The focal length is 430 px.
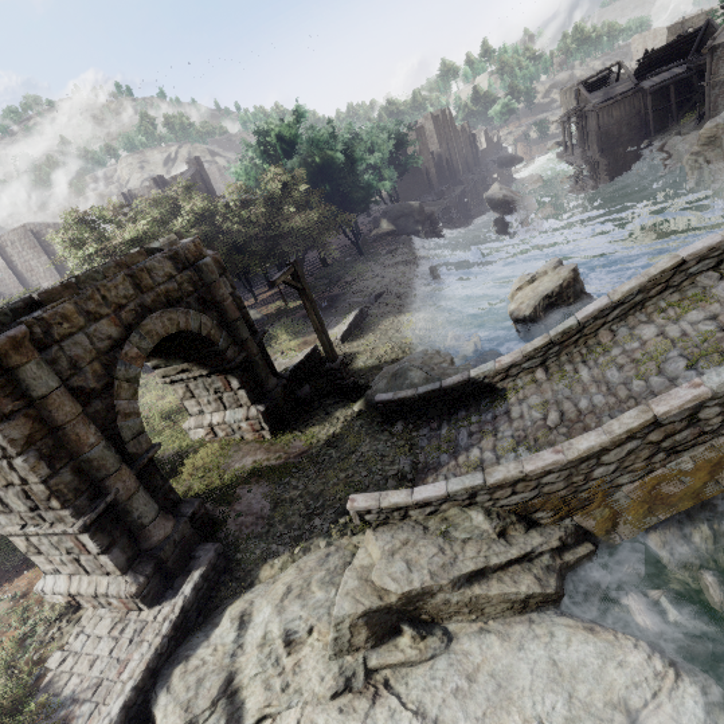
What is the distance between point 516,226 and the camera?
118 feet

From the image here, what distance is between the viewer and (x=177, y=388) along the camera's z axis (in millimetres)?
13378

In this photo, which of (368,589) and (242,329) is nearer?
(368,589)

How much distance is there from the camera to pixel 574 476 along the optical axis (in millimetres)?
7398

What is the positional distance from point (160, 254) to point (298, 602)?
8.54m

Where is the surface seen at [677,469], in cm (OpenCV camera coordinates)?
(493, 167, 691)

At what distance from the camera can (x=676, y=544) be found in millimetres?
7690

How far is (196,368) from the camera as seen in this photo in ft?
41.5

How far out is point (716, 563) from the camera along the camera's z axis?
7.76 meters

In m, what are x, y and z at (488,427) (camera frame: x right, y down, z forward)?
(2.91, 1.51, 10.07)

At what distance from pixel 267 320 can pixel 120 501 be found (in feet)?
59.4

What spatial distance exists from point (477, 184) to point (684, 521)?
7743cm

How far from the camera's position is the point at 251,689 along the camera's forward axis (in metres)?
7.00

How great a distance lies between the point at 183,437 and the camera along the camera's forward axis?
47.5ft

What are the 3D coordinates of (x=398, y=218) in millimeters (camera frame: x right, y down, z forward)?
(3886, -15626, 46552)

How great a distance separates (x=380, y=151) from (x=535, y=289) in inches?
1591

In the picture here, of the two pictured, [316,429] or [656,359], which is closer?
[656,359]

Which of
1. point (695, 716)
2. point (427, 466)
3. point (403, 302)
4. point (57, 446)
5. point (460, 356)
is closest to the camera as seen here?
point (695, 716)

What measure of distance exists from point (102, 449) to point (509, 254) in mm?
28497

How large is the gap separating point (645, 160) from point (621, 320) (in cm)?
4403

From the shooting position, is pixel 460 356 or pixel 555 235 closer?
pixel 460 356

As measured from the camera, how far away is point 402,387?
41.7 feet

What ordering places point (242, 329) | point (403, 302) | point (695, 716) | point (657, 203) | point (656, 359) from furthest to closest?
point (657, 203), point (403, 302), point (242, 329), point (656, 359), point (695, 716)
